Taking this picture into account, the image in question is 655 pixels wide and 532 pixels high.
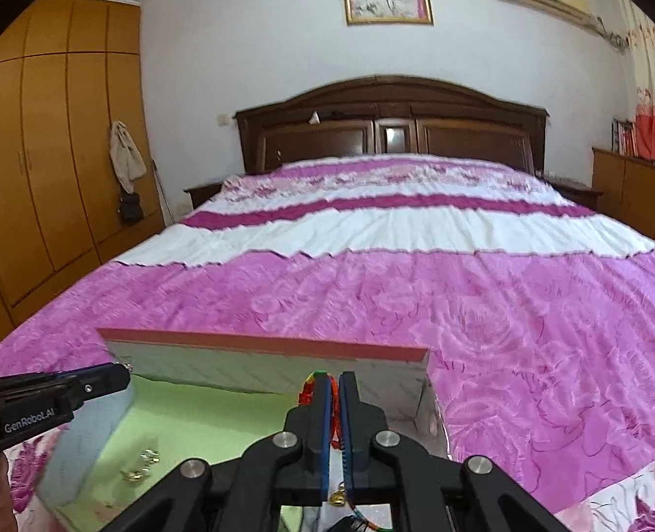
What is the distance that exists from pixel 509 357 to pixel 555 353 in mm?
53

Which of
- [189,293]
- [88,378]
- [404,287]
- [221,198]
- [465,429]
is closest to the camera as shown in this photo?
[88,378]

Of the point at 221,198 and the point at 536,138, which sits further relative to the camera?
the point at 536,138

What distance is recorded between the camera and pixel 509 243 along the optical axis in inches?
18.97

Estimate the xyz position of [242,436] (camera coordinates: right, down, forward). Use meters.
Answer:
(-0.064, 0.125, 0.191)

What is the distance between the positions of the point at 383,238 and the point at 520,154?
4.996ft

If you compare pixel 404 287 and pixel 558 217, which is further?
pixel 558 217

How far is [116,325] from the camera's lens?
0.325 meters

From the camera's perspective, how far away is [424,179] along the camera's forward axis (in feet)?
3.455

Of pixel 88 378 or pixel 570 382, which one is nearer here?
pixel 88 378

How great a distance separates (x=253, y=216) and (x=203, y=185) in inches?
41.95

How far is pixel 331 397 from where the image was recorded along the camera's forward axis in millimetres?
99

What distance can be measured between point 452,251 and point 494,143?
1454 millimetres

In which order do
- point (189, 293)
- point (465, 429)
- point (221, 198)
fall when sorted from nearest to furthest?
1. point (465, 429)
2. point (189, 293)
3. point (221, 198)

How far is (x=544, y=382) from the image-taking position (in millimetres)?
188

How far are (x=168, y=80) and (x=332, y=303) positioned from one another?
7.612ft

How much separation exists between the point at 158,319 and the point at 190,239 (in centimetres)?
45.7

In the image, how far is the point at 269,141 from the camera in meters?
1.751

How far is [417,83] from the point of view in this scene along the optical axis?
1494mm

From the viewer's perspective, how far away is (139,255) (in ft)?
2.095

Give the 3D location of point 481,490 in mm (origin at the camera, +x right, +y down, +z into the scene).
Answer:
(35, 49, 46)

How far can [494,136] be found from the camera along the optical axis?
4.777 feet

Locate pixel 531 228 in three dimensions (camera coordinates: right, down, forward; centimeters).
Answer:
(45.1, -9.9, 55.6)
